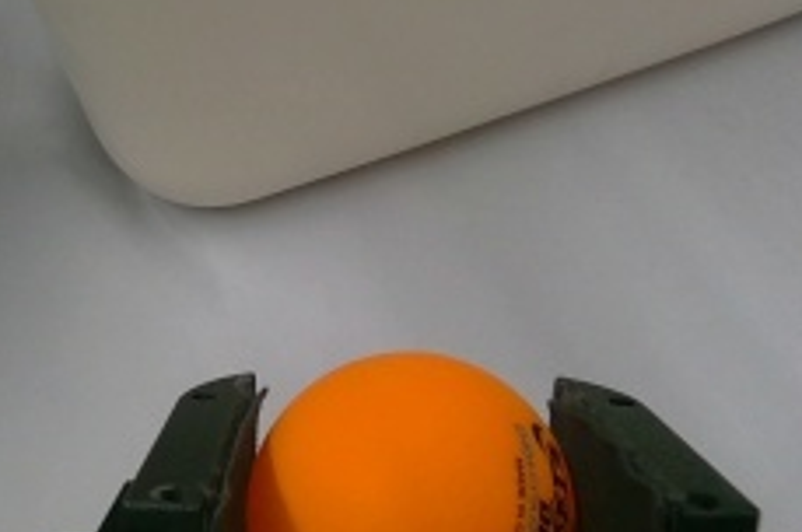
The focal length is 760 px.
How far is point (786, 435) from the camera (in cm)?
17.0
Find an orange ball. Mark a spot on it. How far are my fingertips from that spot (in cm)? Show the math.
Where the fingertips would meet: at (388, 422), depth: about 11.2 cm
Orange ball: at (408, 495), depth: about 6.9 cm
Forward = object depth - fingertip depth = 6.9 - 11.2 = -4.3 cm
Right of the fingertips: about -0.2 cm
Down from the fingertips: about 0.4 cm
Straight-line distance = sqrt(forward^2 + right^2 + down^2) = sqrt((-4.3)^2 + (-0.2)^2 + 0.4^2) = 4.3 cm
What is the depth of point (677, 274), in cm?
19.4
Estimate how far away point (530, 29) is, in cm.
18.9
